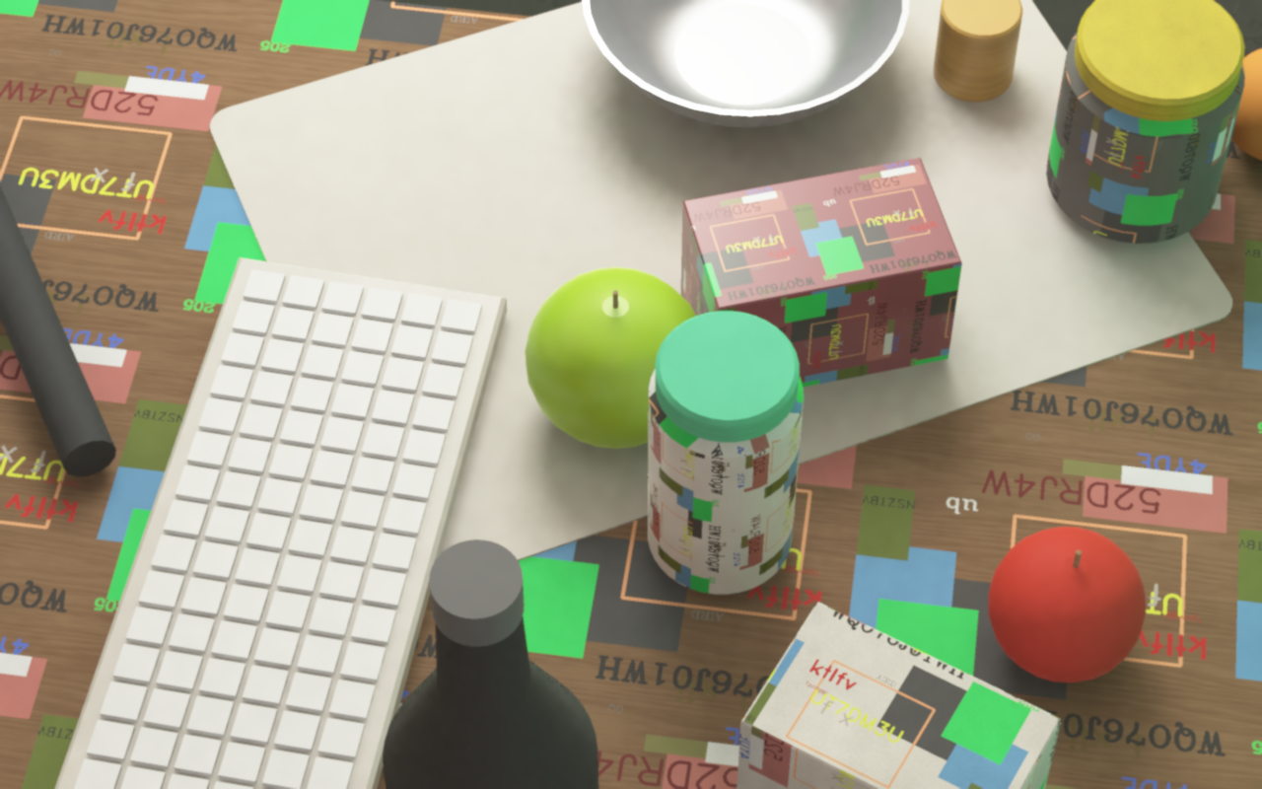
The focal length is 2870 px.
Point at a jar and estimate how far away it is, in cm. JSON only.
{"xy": [1146, 116], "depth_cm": 131.1}
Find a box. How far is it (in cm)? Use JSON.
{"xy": [831, 267], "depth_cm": 128.4}
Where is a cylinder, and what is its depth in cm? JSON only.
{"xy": [977, 47], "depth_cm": 140.6}
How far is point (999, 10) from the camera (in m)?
1.410
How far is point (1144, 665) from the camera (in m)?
1.249
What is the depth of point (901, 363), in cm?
133.8
